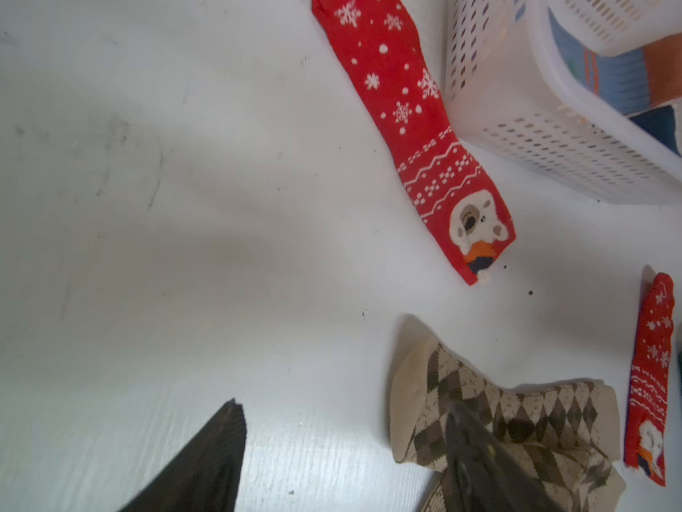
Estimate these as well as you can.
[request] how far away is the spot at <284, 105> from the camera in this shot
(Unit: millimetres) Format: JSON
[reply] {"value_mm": 188}
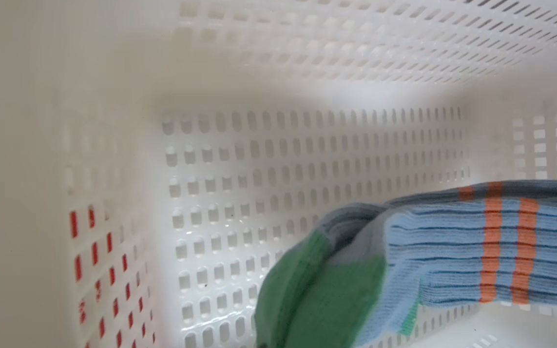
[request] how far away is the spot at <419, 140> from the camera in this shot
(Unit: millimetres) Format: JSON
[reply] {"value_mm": 259}
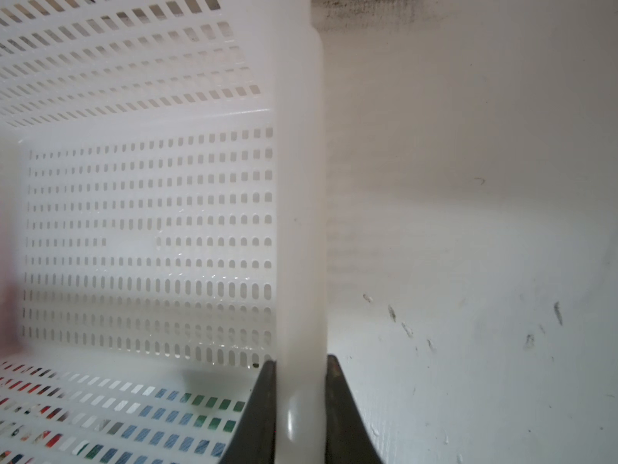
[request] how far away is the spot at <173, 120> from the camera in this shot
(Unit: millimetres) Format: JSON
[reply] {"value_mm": 209}
